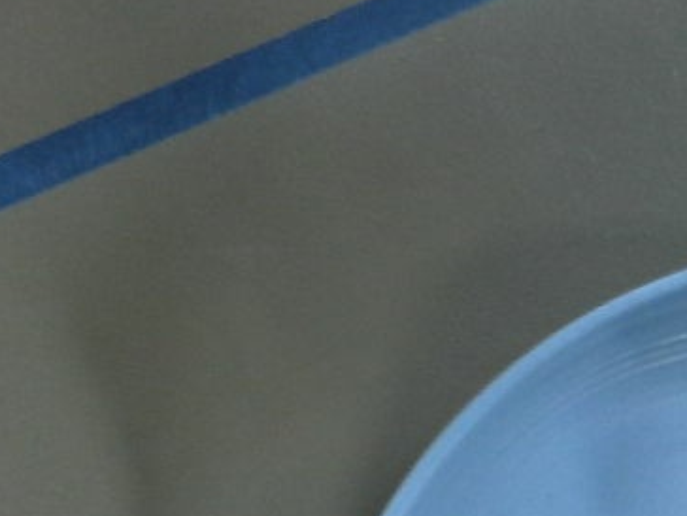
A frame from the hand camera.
Give the 3D distance separating the spot at pixel [242, 420] and the spot at pixel [195, 431]. Answer: 10 mm.
Check: the spot at pixel [682, 326] nearer than 300 mm to camera? Return a boolean. Answer: True
How far away does the spot at pixel [242, 420] sit from the point where this was shot? Answer: 176 mm.
What is the depth value of the spot at pixel [557, 199]? Answer: 190 mm.
What depth does the camera see the spot at pixel [365, 82] at? Answer: 181 mm.
From where this photo was taken, how far away is the spot at pixel [236, 186]? Answer: 176 mm.
